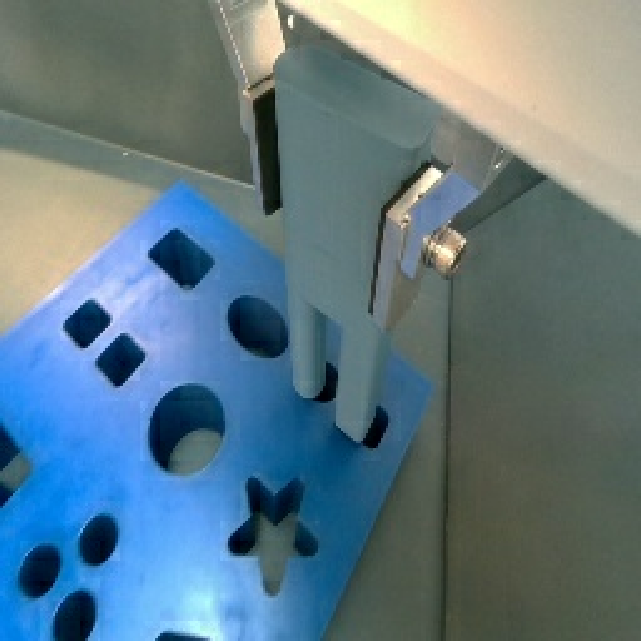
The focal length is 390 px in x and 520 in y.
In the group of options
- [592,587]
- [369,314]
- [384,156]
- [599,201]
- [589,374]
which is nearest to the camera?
[599,201]

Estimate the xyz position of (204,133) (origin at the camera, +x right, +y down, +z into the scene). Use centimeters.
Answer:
(-10.7, -13.7, 38.0)

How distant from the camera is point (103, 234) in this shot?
0.349 m

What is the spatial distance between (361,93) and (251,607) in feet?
0.577

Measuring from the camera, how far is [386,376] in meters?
0.251

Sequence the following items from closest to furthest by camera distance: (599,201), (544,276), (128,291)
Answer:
(599,201), (128,291), (544,276)

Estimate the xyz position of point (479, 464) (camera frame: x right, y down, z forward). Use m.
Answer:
(0.111, 0.072, 0.259)

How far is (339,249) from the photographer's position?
141 mm

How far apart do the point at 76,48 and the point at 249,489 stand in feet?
1.168

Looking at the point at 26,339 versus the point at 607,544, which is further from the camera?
the point at 26,339

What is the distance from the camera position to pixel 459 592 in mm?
232

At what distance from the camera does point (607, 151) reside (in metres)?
0.062

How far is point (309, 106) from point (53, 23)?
373 mm

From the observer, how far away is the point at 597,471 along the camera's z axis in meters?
0.208

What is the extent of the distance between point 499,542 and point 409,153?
198mm

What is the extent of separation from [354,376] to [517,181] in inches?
9.58

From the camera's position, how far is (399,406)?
0.243 metres

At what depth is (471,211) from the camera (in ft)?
1.175

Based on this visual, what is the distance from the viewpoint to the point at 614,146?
0.061 m

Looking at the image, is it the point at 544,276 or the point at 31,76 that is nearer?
the point at 544,276

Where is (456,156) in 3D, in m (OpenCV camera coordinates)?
(0.034, -0.029, 0.093)

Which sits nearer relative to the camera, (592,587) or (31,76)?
(592,587)

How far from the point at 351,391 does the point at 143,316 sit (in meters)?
0.147
